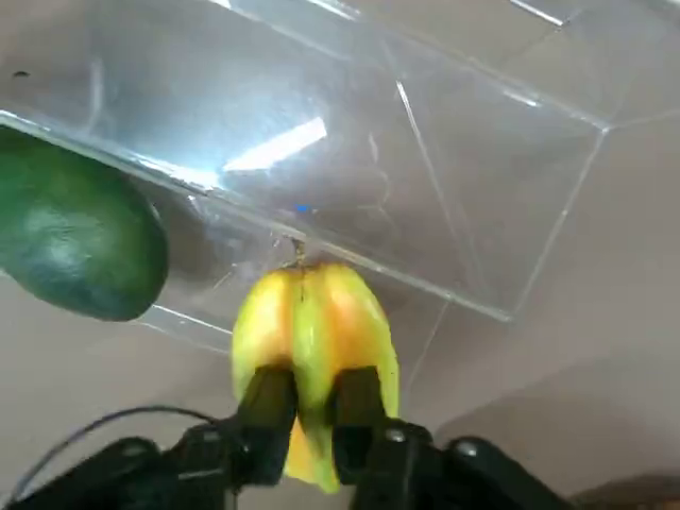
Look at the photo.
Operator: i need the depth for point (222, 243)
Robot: ~23.5 centimetres
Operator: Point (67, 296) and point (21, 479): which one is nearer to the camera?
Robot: point (67, 296)
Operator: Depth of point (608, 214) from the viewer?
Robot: ~24.5 centimetres
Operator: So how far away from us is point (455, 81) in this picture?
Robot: ~22.5 centimetres
